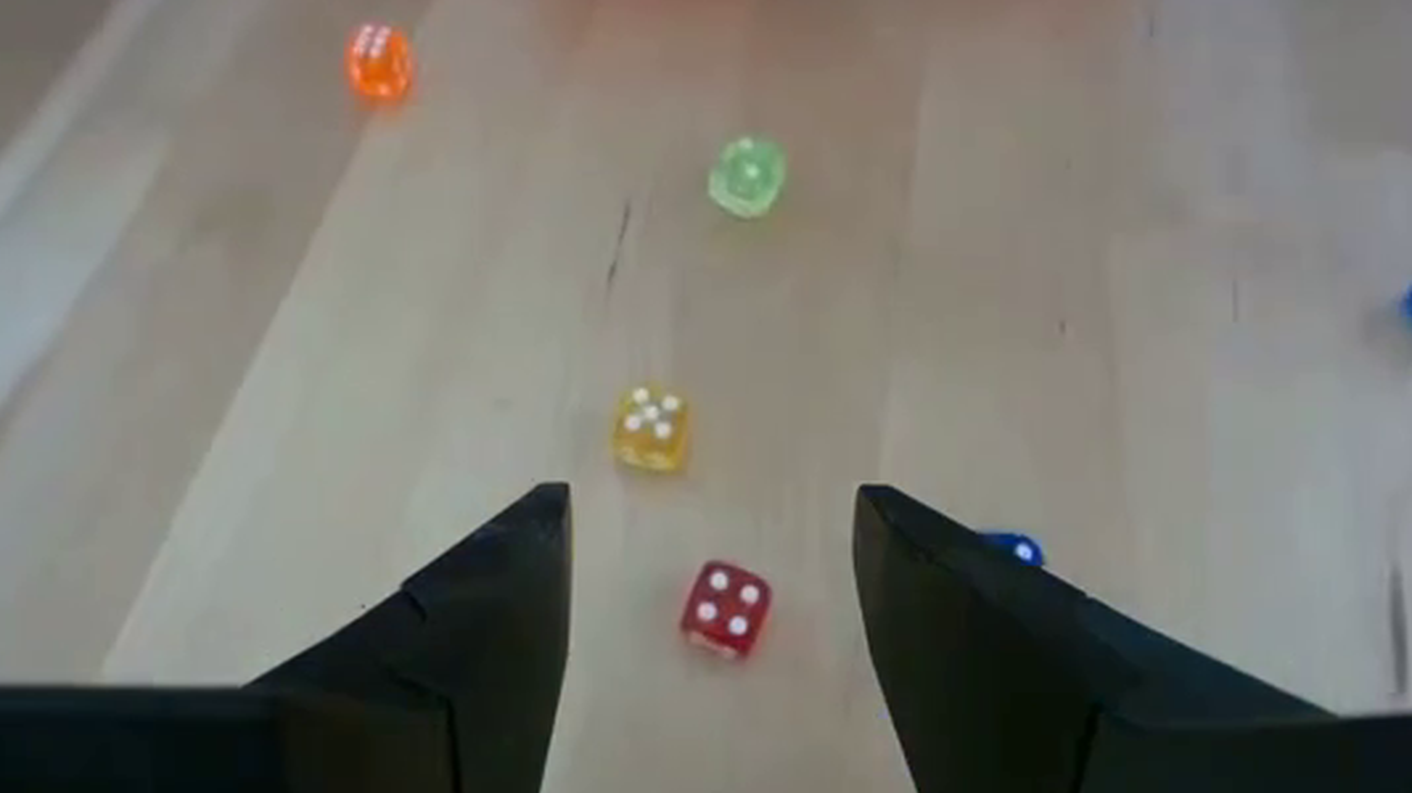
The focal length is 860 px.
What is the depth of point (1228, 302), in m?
0.200
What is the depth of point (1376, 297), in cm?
20.0
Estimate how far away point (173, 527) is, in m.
0.181
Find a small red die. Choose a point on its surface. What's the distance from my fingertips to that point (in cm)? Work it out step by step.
Where the fingertips would meet: at (706, 523), depth ~ 11.0 cm
Small red die: at (728, 606), depth ~ 16.8 cm
Forward = object depth - fingertip depth = 16.8 - 11.0 = 5.8 cm
Right of the fingertips ~ 1.0 cm
Down from the fingertips ~ 2.7 cm
Straight-line distance = sqrt(forward**2 + right**2 + down**2) = sqrt(5.8**2 + 1.0**2 + 2.7**2) = 6.5 cm
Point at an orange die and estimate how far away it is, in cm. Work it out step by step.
Pixel: (382, 51)
Edges: (379, 25), (379, 99)
Size in pixels = 99 - 25 = 74 px
Actual size ~ 1.9 cm
Distance from the camera = focal length * actual size / size in pixels = 860 * 1.9 / 74 = 22.1 cm
